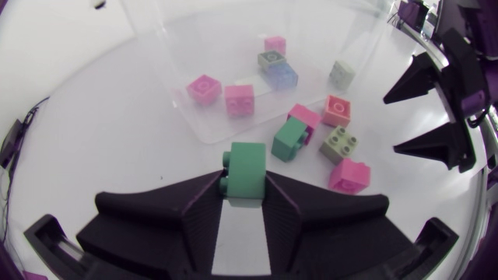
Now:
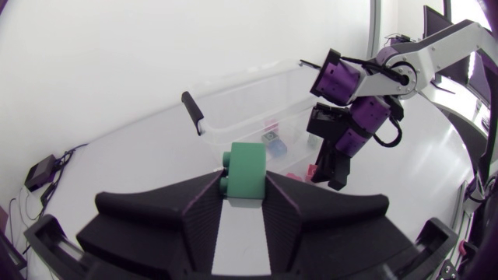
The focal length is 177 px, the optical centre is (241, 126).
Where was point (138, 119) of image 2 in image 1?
[99, 56]
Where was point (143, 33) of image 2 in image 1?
out of view
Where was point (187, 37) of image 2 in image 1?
out of view
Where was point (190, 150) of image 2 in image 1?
[146, 78]
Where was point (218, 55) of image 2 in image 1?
out of view
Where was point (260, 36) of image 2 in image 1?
out of view
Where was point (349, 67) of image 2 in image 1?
out of view
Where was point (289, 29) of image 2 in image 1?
out of view
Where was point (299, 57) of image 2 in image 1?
out of view
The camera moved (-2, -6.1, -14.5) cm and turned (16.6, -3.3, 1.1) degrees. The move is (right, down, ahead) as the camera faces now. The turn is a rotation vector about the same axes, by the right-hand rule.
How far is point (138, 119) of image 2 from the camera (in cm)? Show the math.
Match in image 1: (99, 56)
Lens distortion: too large to triangulate
Estimated depth ≈ 60.4 cm
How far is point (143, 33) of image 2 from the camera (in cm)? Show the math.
Match in image 1: out of view, so can't triangulate
Estimated depth ≈ 46.1 cm
